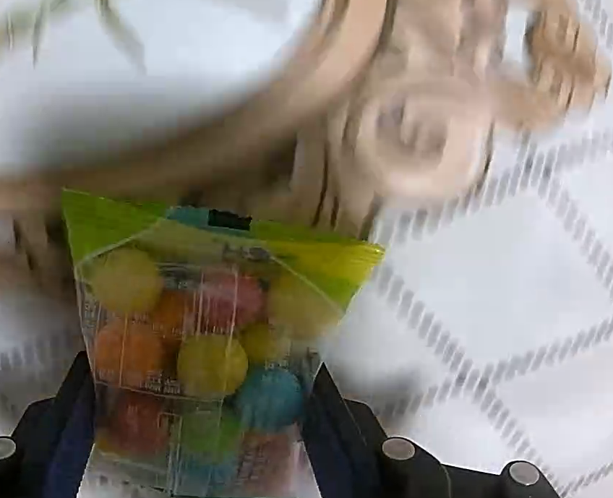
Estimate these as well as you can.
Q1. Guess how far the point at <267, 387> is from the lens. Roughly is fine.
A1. 10 centimetres

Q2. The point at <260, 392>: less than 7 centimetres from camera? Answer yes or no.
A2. no

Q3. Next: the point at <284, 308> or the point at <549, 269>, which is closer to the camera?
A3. the point at <284, 308>

